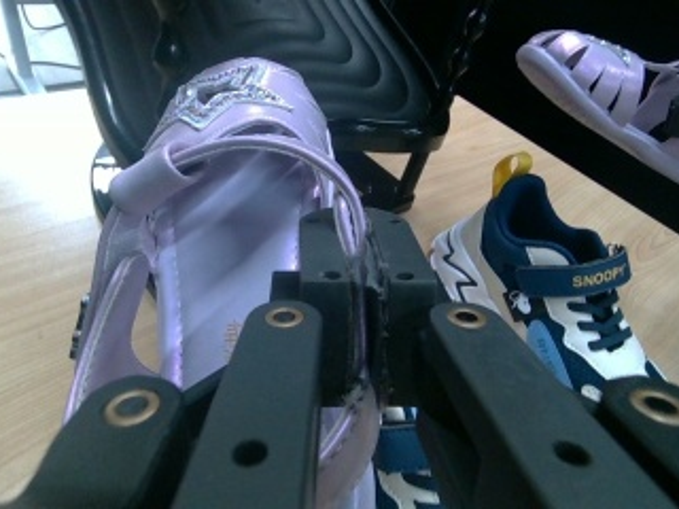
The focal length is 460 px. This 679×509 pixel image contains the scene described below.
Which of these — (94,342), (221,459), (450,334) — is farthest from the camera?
(94,342)

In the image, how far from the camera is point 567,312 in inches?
12.26

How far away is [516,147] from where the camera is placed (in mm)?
618

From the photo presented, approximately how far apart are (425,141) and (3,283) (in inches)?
12.54

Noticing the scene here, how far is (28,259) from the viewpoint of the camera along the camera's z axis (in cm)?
31.3

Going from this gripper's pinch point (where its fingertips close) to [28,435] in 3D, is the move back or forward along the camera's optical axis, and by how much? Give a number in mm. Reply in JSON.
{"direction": "forward", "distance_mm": 123}

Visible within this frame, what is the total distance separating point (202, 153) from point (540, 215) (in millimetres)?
308

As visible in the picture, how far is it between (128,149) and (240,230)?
5.83 inches

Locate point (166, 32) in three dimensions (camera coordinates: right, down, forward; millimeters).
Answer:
(-74, -94, 191)

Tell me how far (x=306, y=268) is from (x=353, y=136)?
0.255 metres

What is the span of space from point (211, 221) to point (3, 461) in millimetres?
203

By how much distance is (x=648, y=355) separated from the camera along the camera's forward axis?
0.398 meters

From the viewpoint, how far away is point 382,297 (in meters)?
0.085

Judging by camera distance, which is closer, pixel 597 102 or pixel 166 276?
pixel 166 276

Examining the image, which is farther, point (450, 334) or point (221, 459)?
point (450, 334)

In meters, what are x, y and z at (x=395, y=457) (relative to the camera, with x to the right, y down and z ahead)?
(0.023, 0.085, 0.193)

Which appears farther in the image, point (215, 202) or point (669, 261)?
point (669, 261)

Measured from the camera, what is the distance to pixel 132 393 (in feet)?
0.200

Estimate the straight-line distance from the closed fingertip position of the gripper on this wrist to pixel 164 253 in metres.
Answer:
0.056

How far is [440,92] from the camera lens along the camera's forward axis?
0.386 m

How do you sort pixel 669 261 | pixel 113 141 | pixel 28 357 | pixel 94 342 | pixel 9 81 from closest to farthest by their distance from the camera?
pixel 94 342
pixel 113 141
pixel 28 357
pixel 669 261
pixel 9 81

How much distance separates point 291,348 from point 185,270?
70 mm

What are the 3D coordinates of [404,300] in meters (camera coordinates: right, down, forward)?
(0.011, 0.008, 0.082)

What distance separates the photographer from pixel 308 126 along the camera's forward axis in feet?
0.465

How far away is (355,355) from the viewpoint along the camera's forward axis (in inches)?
3.50

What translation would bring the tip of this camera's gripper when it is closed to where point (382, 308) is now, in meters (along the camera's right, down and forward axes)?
(0.002, 0.003, -0.028)

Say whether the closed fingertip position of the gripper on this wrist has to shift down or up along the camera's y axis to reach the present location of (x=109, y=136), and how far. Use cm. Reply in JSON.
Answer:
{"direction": "up", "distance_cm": 7.0}
